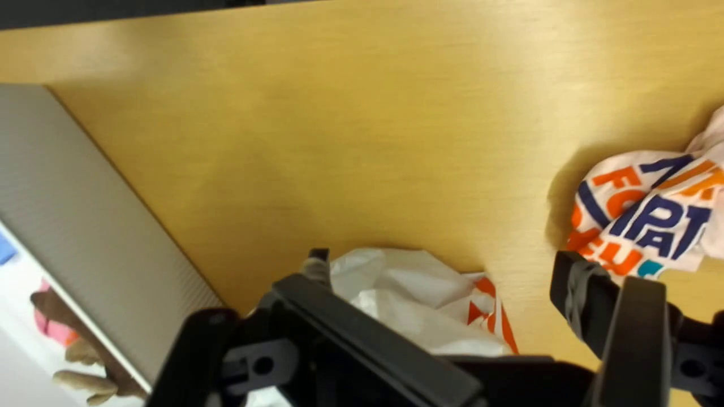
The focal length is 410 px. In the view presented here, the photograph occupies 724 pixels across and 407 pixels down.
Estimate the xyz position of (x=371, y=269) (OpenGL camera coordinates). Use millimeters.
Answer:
(8, -67, -439)

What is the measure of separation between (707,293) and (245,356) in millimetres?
524

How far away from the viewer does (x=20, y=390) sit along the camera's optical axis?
18.98 inches

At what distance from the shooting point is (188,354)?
3.58 inches

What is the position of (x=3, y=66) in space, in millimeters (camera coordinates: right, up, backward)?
(-374, 145, -432)

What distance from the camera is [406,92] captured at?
1.326 ft

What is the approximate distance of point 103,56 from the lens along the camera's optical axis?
420 millimetres

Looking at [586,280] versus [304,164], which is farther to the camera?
[304,164]

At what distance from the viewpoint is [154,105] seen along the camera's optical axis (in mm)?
432

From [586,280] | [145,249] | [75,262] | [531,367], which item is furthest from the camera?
[145,249]

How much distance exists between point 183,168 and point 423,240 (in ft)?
0.898

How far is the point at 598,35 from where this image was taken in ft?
1.222

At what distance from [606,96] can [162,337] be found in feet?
1.531

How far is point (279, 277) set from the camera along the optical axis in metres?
0.484

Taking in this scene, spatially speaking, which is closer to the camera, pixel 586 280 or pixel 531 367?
pixel 531 367

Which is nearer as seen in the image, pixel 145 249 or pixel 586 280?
pixel 586 280

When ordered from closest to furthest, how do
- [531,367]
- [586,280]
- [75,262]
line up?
[531,367]
[586,280]
[75,262]

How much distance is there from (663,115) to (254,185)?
40.9 centimetres

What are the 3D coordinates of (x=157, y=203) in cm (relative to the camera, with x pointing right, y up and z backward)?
(-23.3, 0.4, -46.8)

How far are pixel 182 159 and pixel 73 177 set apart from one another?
0.330 feet

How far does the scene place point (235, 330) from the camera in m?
0.102

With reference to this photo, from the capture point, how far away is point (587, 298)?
0.136m

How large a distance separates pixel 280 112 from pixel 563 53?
27.4 cm
